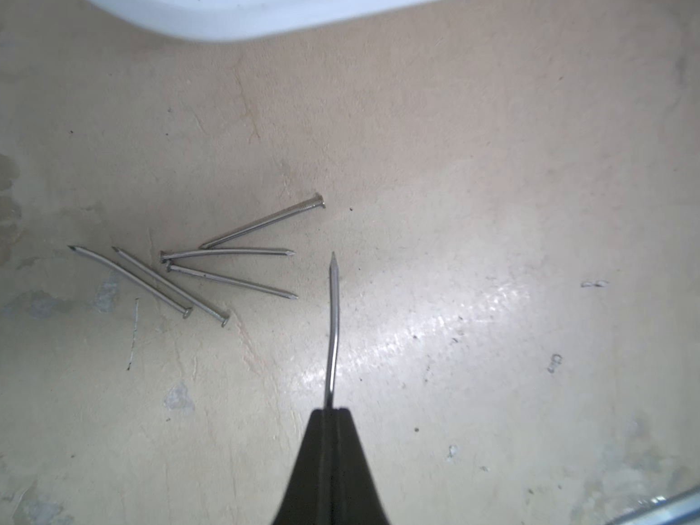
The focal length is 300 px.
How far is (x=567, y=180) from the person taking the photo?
0.575ft

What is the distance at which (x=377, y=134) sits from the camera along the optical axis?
164 millimetres

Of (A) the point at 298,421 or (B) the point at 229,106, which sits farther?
(A) the point at 298,421

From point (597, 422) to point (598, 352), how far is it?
0.042 metres

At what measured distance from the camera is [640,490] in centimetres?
20.3

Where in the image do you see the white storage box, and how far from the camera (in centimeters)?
(271, 12), 15.2 centimeters

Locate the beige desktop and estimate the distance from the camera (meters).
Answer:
[500,199], 0.174 meters

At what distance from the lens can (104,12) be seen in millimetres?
146

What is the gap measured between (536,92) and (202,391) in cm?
24.4

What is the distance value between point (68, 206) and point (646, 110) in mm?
322

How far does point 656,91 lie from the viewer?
0.173 meters

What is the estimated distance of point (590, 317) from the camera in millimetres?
187

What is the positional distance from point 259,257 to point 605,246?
0.199m

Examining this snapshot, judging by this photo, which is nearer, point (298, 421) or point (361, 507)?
point (361, 507)

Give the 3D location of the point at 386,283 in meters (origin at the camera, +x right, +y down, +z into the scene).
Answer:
(0.020, 0.011, 0.175)

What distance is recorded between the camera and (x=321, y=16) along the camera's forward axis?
154mm

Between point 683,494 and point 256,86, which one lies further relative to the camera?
point 683,494

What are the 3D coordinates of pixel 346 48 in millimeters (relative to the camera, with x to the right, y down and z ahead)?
(-2, -106, 157)

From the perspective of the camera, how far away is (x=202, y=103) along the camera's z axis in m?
0.155
